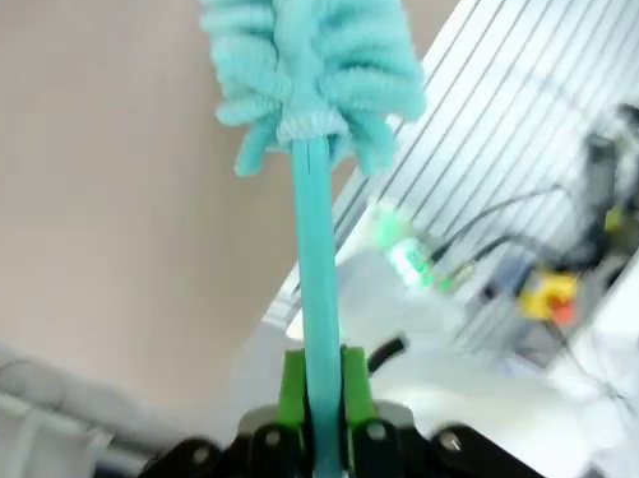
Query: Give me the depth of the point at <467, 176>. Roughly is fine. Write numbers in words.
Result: sixty-one centimetres
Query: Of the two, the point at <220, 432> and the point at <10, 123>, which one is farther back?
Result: the point at <220, 432>
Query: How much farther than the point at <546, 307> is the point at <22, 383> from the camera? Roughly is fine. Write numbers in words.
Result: eighty-six centimetres
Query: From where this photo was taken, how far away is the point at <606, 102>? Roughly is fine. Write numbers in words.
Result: fifty-nine centimetres
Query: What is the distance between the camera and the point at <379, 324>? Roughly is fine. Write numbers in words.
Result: fifty-two centimetres
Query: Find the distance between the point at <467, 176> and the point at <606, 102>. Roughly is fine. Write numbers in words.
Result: twenty-seven centimetres
